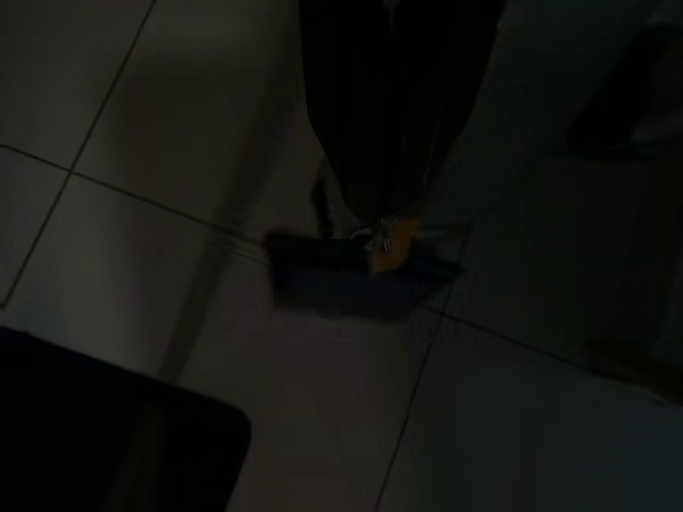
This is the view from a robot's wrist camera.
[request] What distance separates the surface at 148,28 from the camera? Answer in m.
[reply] 0.683 m.
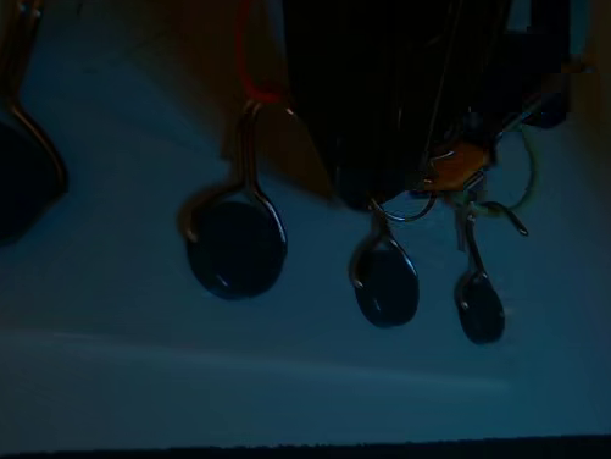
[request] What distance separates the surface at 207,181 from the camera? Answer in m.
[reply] 0.107 m.
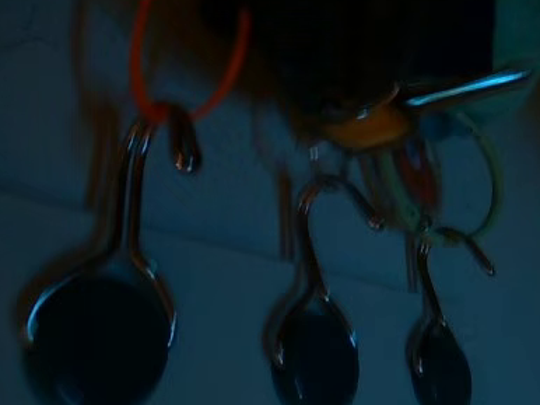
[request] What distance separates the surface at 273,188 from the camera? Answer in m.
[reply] 0.117 m.
